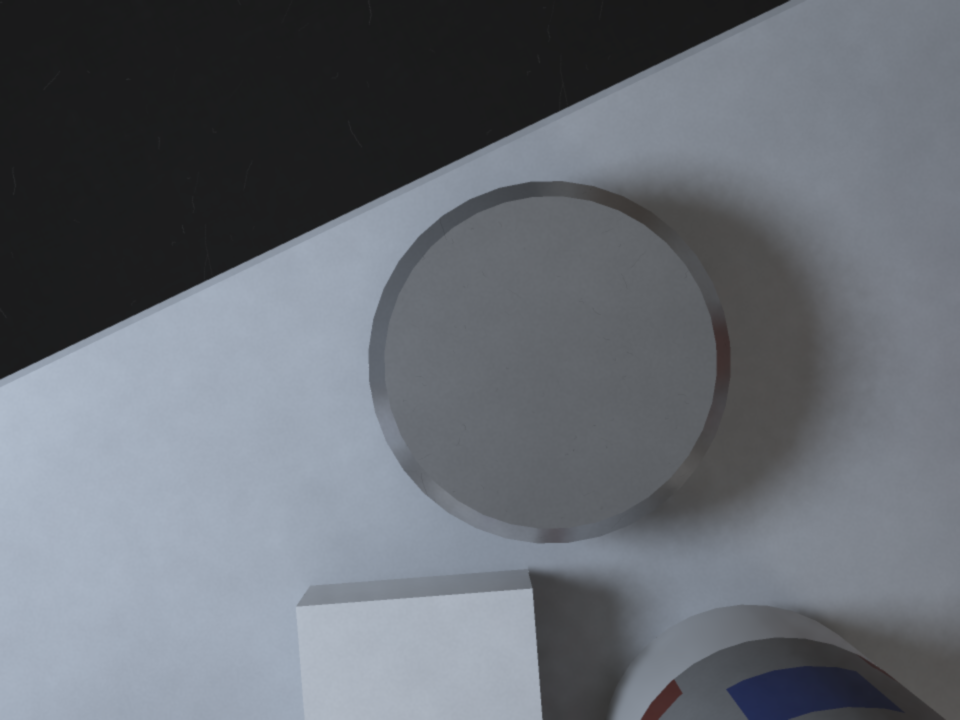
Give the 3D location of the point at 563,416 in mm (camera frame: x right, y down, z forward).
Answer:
(19, 13, 318)

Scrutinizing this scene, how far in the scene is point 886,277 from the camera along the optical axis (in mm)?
353

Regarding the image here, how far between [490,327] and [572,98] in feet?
3.237

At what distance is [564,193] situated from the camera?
0.318 metres

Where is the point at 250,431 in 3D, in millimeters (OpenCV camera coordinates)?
(-59, 18, 353)

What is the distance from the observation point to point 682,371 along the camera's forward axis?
12.51 inches

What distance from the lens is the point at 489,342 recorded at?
318mm

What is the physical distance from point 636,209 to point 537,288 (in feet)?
0.098

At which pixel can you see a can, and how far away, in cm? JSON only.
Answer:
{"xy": [549, 362], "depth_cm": 31.8}

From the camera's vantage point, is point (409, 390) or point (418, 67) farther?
point (418, 67)

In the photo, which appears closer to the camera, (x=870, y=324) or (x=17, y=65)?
(x=870, y=324)

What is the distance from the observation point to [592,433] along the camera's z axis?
1.043ft

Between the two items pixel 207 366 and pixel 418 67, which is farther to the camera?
pixel 418 67

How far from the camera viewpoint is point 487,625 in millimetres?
325

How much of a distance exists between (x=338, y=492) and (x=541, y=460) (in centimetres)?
6.2

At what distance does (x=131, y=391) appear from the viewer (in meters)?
0.352

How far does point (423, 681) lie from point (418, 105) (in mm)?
997

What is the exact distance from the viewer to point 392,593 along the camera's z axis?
333mm
